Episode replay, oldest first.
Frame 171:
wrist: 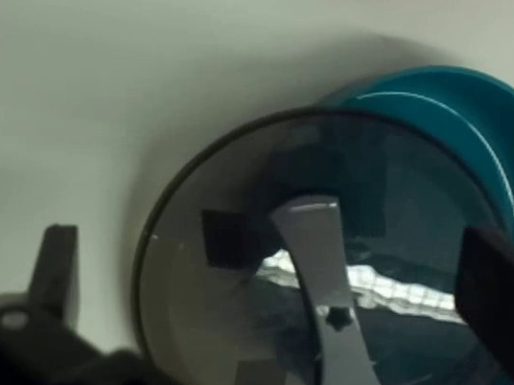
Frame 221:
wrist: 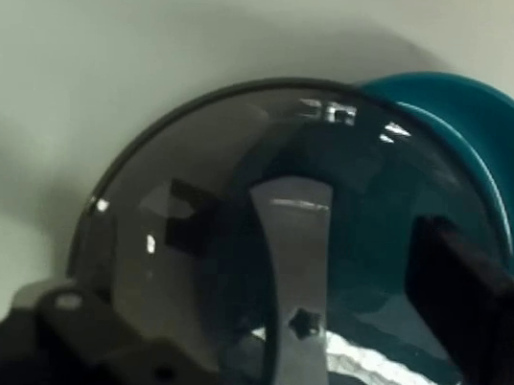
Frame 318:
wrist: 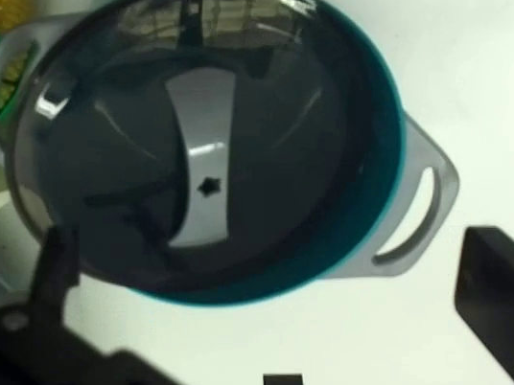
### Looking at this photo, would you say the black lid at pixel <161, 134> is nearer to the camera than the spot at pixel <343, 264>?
yes

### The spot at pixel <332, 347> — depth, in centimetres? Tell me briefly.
Depth: 36.5 centimeters.

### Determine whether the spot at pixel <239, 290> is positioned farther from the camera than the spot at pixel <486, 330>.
yes

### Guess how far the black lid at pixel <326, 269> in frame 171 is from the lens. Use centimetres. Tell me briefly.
Estimated at 19.9 centimeters.

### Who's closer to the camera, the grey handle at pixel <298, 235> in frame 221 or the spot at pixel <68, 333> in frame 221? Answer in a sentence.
It looks like the spot at pixel <68, 333> in frame 221 is nearer.

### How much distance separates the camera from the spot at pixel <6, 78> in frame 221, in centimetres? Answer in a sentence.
It's 17.0 centimeters away.

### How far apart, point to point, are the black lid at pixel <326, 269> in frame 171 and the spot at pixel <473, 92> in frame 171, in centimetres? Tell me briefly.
Close to 8.4 centimeters.

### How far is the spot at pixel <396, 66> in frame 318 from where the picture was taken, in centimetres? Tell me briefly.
Depth: 29.5 centimeters.

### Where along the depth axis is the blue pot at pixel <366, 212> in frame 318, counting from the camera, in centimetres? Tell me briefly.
Depth: 23.2 centimeters.

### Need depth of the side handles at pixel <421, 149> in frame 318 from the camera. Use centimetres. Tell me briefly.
22.2 centimeters or so.

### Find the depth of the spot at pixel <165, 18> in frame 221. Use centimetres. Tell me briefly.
Looks like 18.6 centimeters.

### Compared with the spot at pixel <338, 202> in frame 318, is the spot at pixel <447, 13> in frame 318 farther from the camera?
yes

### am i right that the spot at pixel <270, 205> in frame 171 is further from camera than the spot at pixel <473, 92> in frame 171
no

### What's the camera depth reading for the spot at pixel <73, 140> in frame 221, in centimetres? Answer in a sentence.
I'd estimate 17.9 centimeters.

